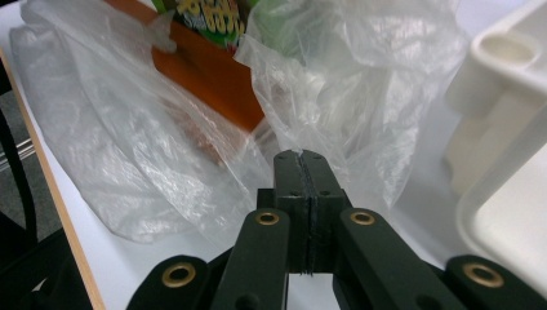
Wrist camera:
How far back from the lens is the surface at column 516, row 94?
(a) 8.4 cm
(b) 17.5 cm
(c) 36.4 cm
a
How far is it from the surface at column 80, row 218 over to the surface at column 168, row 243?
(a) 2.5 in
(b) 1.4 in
a
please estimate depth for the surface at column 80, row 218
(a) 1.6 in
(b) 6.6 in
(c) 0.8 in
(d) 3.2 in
b
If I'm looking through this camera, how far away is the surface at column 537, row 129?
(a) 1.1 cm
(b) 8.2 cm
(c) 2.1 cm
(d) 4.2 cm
b
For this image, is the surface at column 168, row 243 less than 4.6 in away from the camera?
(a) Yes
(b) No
b
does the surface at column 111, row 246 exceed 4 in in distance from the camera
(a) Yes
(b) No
a
